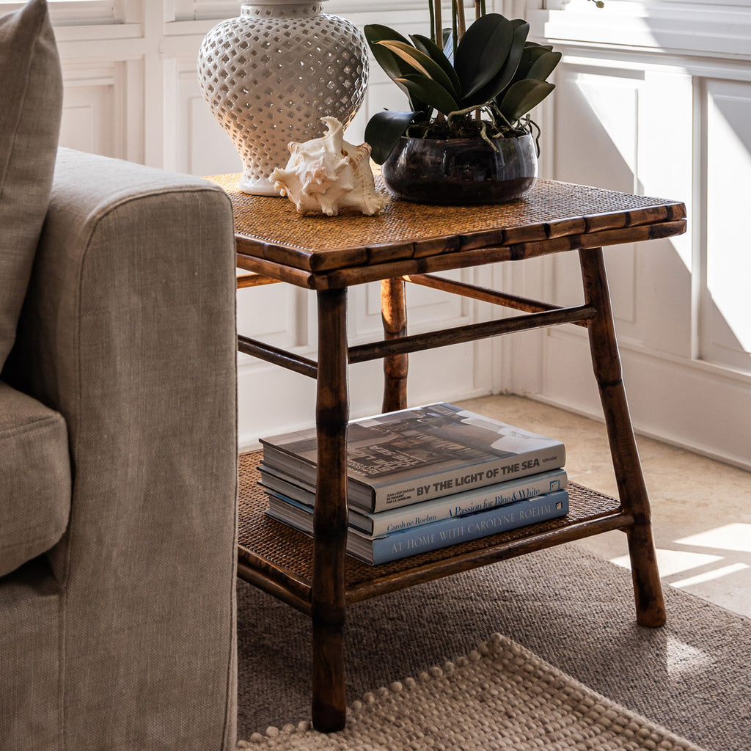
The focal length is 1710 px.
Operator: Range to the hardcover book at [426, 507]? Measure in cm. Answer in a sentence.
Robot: The estimated depth of the hardcover book at [426, 507] from the camera is 203.9 cm.
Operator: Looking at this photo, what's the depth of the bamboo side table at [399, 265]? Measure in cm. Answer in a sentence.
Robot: The camera sees the bamboo side table at [399, 265] at a depth of 187.4 cm.
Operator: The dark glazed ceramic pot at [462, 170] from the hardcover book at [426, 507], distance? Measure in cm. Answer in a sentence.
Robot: Going straight from the dark glazed ceramic pot at [462, 170] to the hardcover book at [426, 507] covers 40.6 cm.
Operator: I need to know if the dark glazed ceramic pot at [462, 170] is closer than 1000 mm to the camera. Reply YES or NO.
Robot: NO
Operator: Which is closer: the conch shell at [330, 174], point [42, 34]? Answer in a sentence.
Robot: Checking the conch shell at [330, 174] against point [42, 34], the one with less depth is point [42, 34].
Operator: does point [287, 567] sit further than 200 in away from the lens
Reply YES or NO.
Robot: NO
